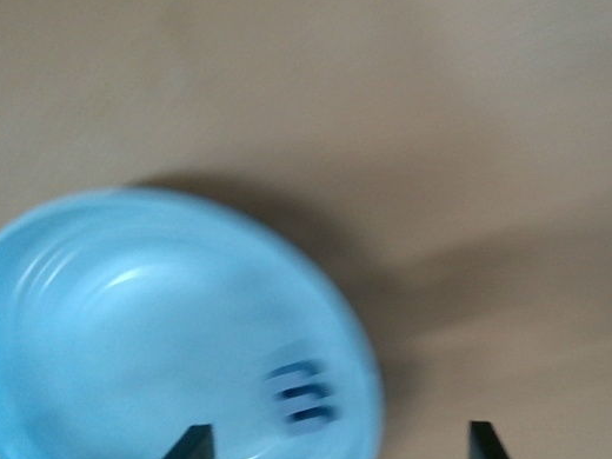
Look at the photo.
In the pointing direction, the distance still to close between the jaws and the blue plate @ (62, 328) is 6 centimeters.
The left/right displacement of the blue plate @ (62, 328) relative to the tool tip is 14 centimeters left.
